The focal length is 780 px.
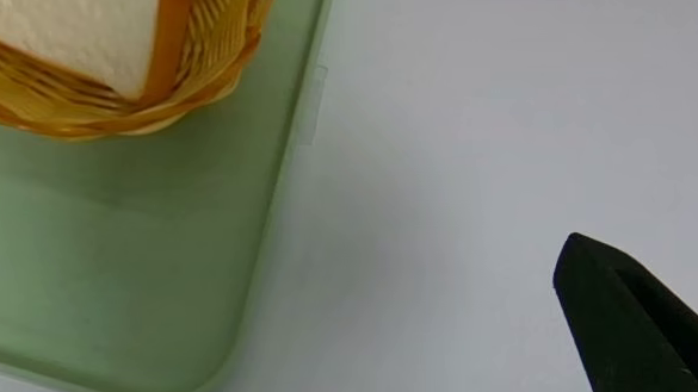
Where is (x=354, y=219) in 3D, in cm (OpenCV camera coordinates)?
(0.1, 0.9, 28.6)

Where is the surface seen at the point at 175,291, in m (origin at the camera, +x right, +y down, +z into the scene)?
(-0.064, 0.035, 0.277)

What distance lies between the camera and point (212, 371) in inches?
10.64

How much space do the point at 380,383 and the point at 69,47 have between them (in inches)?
6.19

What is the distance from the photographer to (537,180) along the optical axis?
28.9 cm

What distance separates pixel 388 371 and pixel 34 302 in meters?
0.134

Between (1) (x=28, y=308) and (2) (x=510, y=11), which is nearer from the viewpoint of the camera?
(1) (x=28, y=308)

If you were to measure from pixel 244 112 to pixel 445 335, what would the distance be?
109mm

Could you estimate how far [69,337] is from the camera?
0.894 feet

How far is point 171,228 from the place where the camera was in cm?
28.3

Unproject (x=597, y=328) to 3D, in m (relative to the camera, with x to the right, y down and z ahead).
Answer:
(0.034, 0.019, 0.115)

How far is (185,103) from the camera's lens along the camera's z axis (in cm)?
24.1

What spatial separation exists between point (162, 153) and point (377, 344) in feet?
0.350

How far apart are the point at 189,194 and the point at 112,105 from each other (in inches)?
1.69

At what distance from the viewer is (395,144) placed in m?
0.293

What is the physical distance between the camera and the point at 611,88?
298 millimetres

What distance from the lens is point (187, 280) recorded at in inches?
10.96

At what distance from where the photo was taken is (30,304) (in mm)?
276

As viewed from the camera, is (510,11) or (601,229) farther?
(510,11)

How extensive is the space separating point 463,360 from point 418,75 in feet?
0.341
